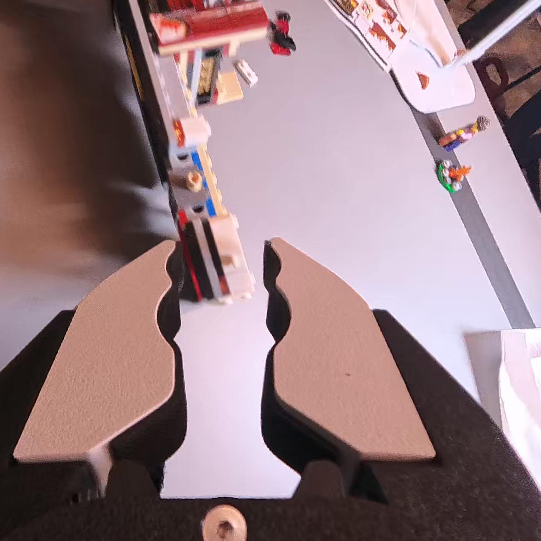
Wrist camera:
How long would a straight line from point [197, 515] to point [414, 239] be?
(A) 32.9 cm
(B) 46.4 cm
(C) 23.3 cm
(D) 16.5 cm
A
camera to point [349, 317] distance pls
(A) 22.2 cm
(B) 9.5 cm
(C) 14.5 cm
B
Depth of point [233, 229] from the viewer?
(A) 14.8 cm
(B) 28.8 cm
A
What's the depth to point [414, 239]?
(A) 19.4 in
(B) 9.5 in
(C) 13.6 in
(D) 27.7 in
C
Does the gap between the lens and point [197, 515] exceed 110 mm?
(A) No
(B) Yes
A
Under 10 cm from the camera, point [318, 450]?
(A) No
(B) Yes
B
